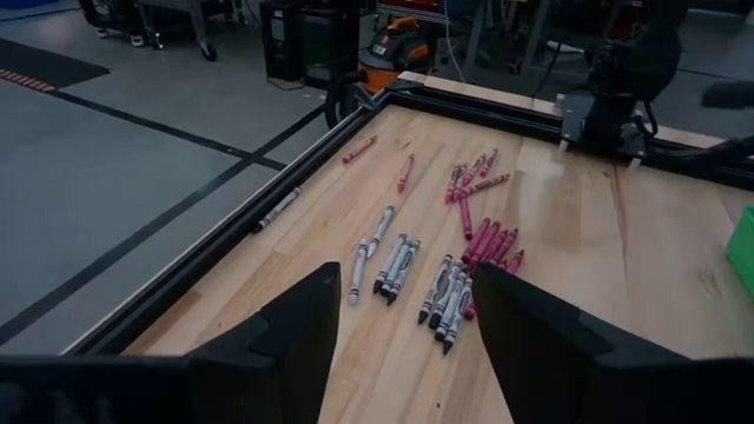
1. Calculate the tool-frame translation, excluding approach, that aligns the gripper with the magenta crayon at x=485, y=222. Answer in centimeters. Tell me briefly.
Move 11.2 centimeters to the right and 10.3 centimeters down.
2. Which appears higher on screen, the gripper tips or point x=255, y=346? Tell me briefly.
In the picture, the gripper tips appear higher than point x=255, y=346.
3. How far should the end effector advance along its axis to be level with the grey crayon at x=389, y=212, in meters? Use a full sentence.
Counting only the direction the gripper points, the grey crayon at x=389, y=212 is ahead of the jaw tips by 0.328 meters.
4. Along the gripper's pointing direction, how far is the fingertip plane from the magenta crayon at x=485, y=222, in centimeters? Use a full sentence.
The remaining forward travel before the fingers are even with the magenta crayon at x=485, y=222 is 31.8 centimeters.
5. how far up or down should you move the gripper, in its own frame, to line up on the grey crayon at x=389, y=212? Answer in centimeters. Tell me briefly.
Move the gripper 9.5 centimeters down.
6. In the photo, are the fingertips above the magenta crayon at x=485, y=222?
No.
